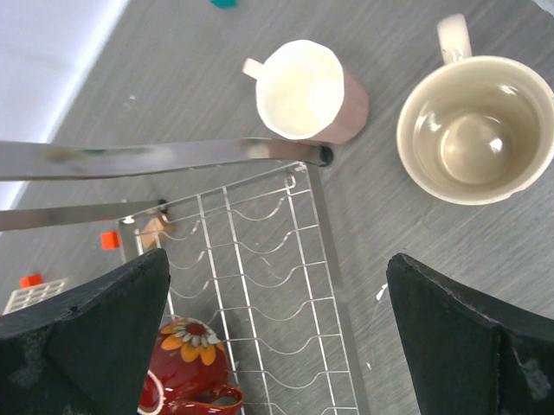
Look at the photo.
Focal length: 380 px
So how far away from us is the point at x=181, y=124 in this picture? Approx. 529 mm.
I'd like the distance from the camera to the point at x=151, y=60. Approx. 550 mm.
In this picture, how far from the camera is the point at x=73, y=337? Approx. 82 mm.
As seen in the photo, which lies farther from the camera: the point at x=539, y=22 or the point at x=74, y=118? The point at x=74, y=118.
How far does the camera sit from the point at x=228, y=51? Approx. 483 mm.
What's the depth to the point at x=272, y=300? Approx. 472 mm.
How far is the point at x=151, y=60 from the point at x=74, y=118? Approx. 198 mm.
